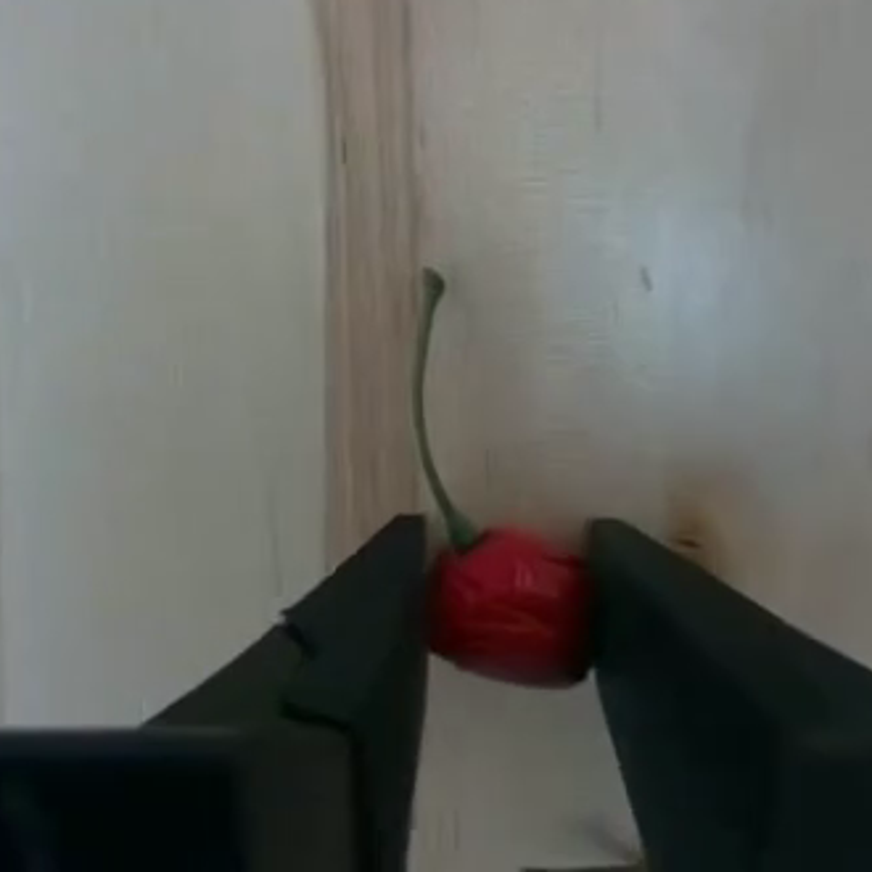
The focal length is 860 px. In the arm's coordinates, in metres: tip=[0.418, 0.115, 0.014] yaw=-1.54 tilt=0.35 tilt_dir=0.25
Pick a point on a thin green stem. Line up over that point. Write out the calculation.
Thin green stem: at (429, 439)
Spot straight below the gripper: (505, 558)
Offset right in the picture ≈ -0.011 m
Offset up in the picture ≈ 0.014 m
Picture right, in the arm's axes = (cos(yaw), sin(yaw)) = (cos(-1.54), sin(-1.54)) = (0.031, -1.000)
Picture up, in the arm's axes = (-sin(yaw), cos(yaw)) = (1.000, 0.031)
Move = offset right × picture right + offset up × picture up = -0.011 × (0.031, -1.000) + 0.014 × (1.000, 0.031) = (0.014, 0.011) m
Goal = tip + move = (0.418, 0.115) + (0.014, 0.011) = (0.432, 0.126) m
Distance to move = √(0.014² + 0.011²) = 0.018 m
Already lined up (within 0.02 m)? 0.018 < 0.02, so yes
